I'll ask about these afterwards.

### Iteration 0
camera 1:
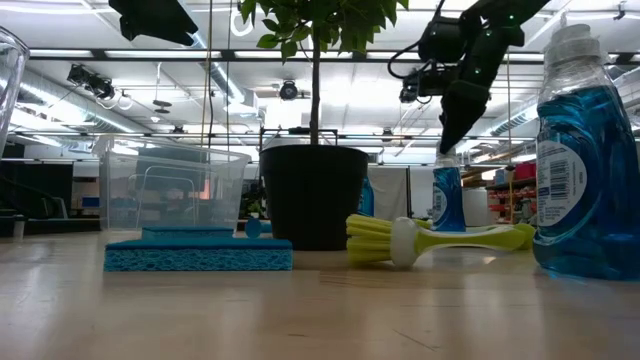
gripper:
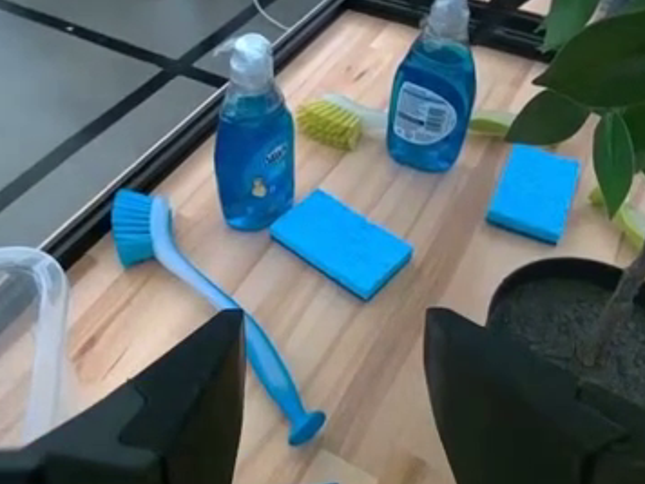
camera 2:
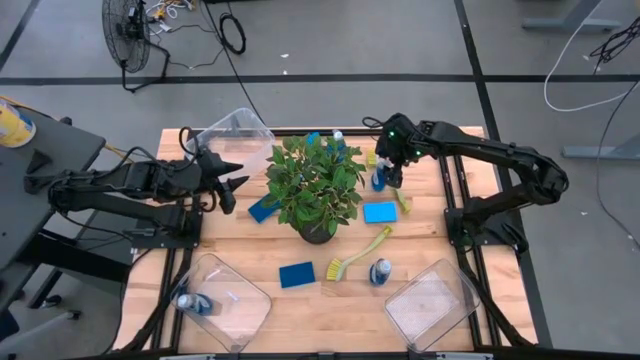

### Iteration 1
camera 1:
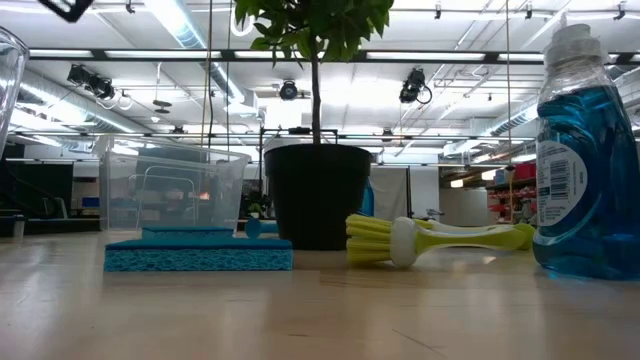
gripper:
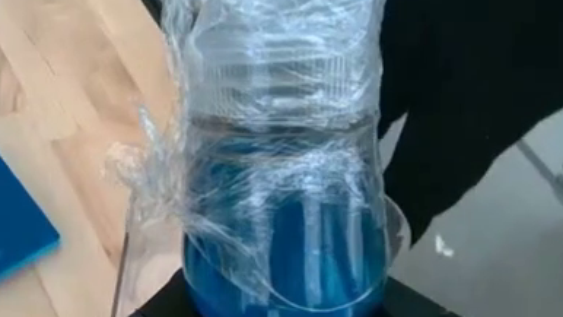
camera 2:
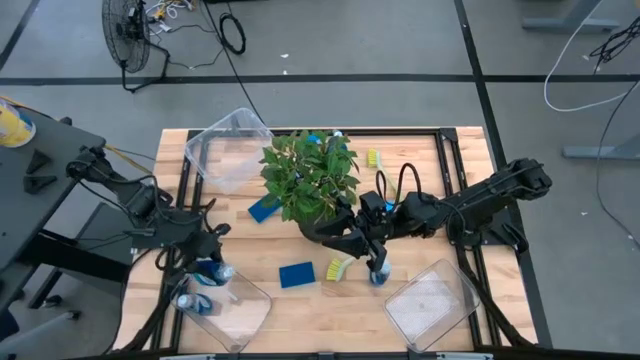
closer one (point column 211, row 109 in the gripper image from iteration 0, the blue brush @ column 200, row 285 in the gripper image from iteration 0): the blue brush @ column 200, row 285 in the gripper image from iteration 0
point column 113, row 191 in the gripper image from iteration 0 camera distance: 0.511 meters
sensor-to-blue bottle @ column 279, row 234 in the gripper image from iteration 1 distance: 0.070 meters
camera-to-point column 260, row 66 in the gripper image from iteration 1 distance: 0.069 meters
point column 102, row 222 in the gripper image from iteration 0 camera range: 0.492 meters
